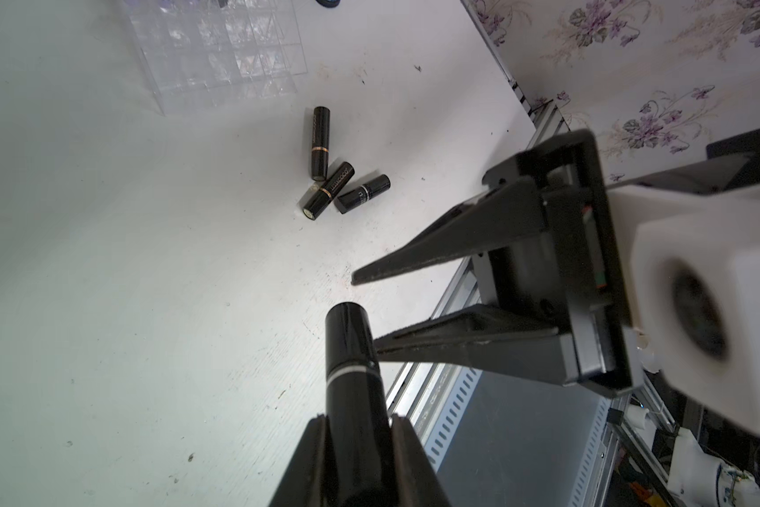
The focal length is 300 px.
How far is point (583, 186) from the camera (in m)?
0.117
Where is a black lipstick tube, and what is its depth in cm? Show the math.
Location: (321, 198)
Endpoints: (306, 216), (350, 165)
Span in the image = sqrt((350 - 306)^2 + (216 - 165)^2) = 67 px
True span: about 8.0 cm
Distance from the camera = focal length * true span / span in the image = 300 * 8.0 / 67 = 35.8 cm
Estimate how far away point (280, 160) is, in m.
0.339
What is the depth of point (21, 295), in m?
0.235
